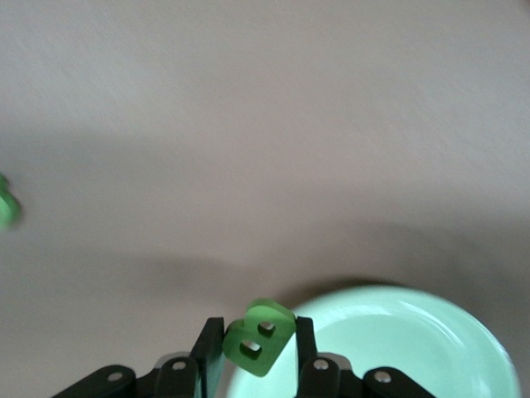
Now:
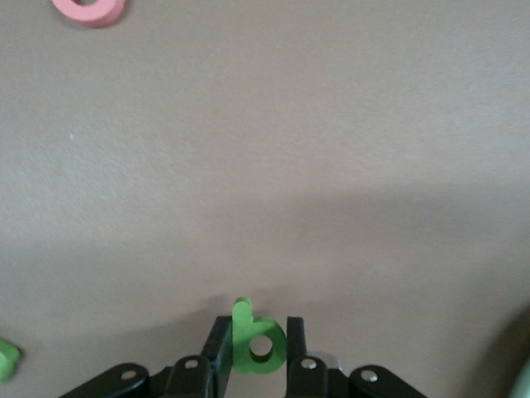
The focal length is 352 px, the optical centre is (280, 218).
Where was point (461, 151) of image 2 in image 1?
[284, 147]
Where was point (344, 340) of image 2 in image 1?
[153, 267]
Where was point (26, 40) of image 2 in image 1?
out of view
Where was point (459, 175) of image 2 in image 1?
[277, 166]
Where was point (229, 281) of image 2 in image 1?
[71, 195]
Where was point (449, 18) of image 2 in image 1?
[304, 31]
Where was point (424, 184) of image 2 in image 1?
[246, 165]
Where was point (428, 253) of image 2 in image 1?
[235, 221]
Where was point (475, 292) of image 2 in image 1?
[266, 262]
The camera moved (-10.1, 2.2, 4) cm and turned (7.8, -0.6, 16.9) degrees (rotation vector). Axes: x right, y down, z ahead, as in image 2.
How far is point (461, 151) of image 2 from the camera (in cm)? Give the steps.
In image 1: (284, 147)
Lens distortion: small
Without the rotation = (284, 147) rotated by (-7.8, 0.6, -16.9) degrees = (274, 196)
Parallax in x = 274 − 461 = -187 px
Pixels from centre = 274 − 280 = -6 px
Depth = (focal length × move right − pixels from centre × move ahead) / parallax = (352 × (-10.1) − (-6) × 4) / (-187) = (-3555.2 − (-24)) / (-187) = -3531.2 / (-187) = 18.9 cm
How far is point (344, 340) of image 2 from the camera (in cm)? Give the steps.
In image 1: (153, 267)
Lens distortion: small
Without the rotation = (153, 267) rotated by (-7.8, 0.6, -16.9) degrees = (180, 352)
Parallax in x = 180 − 344 = -164 px
Pixels from centre = 180 − 280 = -100 px
Depth = (focal length × move right − pixels from centre × move ahead) / parallax = (352 × (-10.1) − (-100) × 4) / (-164) = (-3555.2 − (-400)) / (-164) = -3155.2 / (-164) = 19.2 cm
